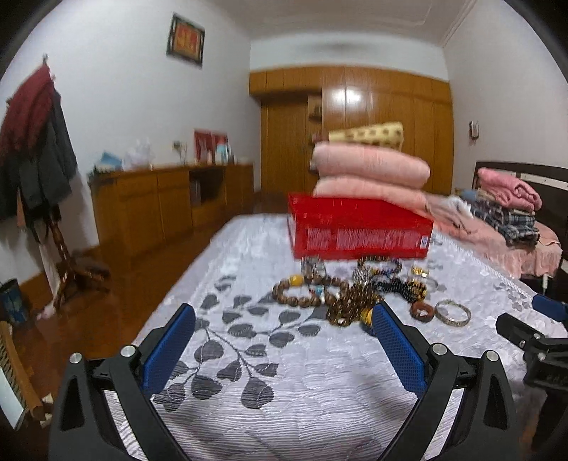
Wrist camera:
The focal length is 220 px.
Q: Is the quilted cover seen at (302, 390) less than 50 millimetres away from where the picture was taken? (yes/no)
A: no
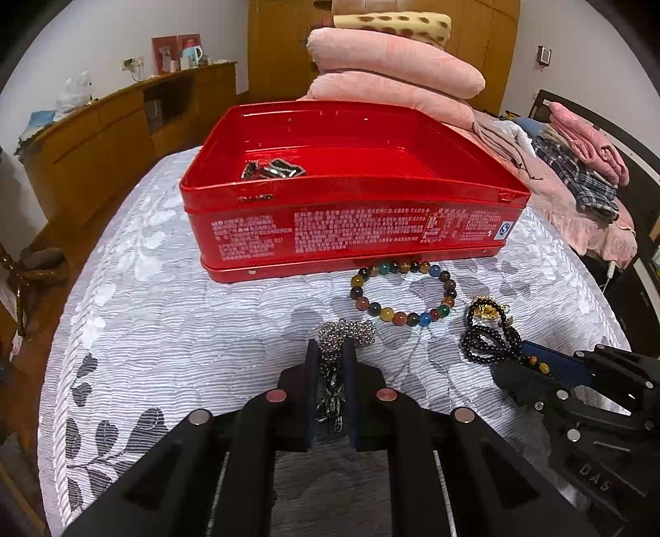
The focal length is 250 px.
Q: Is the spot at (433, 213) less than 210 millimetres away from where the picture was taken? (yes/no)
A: yes
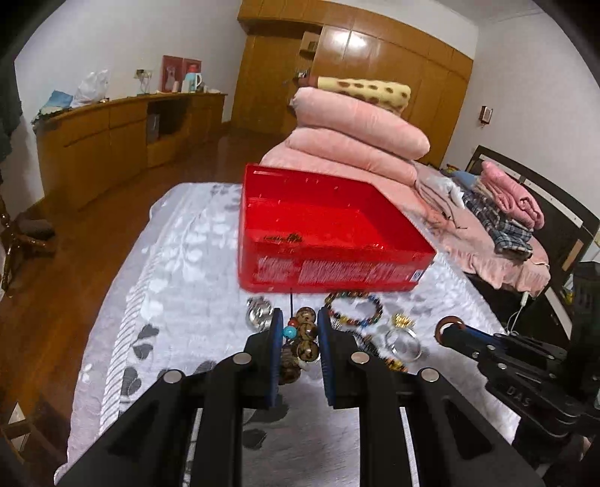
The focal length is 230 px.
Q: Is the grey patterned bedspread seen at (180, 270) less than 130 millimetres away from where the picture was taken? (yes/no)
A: no
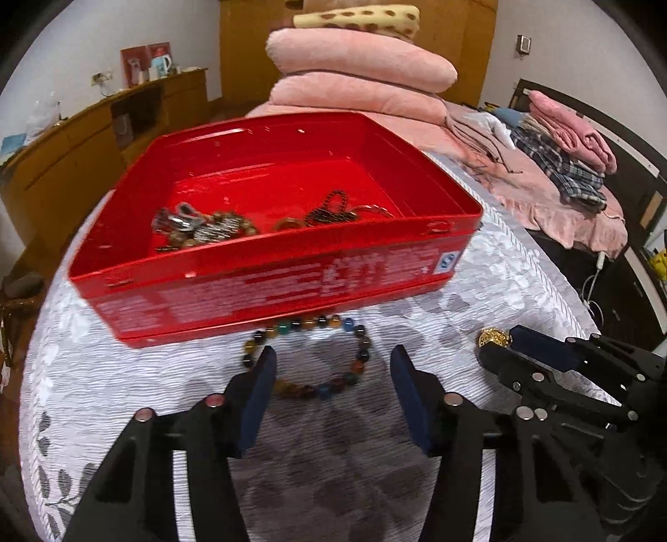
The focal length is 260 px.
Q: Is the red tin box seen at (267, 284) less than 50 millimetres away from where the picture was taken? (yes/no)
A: no
